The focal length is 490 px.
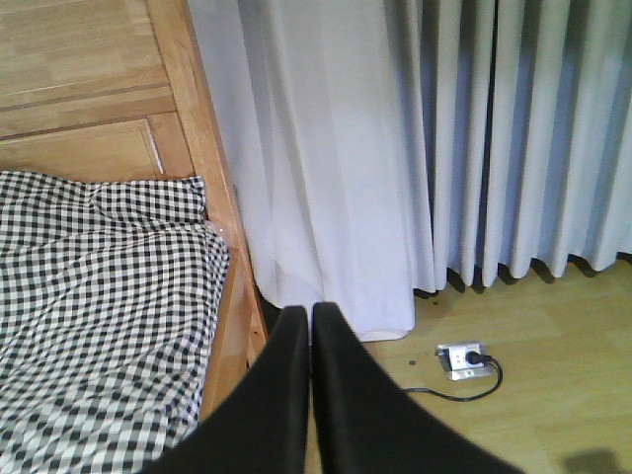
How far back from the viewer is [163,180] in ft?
3.53

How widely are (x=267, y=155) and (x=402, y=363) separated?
2.166 ft

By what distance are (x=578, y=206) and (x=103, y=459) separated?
134.8cm

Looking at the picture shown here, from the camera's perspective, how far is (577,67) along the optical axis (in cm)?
120.2

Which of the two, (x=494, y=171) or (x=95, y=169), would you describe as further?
(x=494, y=171)

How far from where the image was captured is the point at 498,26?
1.12m

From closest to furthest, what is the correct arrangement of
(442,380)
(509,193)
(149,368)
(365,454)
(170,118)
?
(365,454) → (149,368) → (170,118) → (442,380) → (509,193)

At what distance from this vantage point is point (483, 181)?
134.3 centimetres

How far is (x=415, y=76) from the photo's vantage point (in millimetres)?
1163

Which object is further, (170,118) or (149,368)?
(170,118)

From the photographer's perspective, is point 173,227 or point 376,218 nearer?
point 173,227

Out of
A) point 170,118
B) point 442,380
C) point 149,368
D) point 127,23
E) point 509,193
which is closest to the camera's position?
point 149,368

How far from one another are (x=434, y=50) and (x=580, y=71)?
14.16 inches

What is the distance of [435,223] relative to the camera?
4.495ft

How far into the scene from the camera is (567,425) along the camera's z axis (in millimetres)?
1103

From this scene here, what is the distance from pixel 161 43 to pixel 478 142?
79.7cm

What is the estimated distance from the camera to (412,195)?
4.324 ft

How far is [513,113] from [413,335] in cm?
65.3

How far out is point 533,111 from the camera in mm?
1236

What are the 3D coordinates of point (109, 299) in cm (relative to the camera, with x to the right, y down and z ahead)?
(-34.1, 14.5, 85.2)

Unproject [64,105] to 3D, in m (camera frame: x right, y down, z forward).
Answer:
(-0.486, -0.223, 0.993)

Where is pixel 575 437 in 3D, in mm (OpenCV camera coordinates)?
(585, 484, 1075)

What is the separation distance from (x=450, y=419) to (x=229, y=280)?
61.4 centimetres
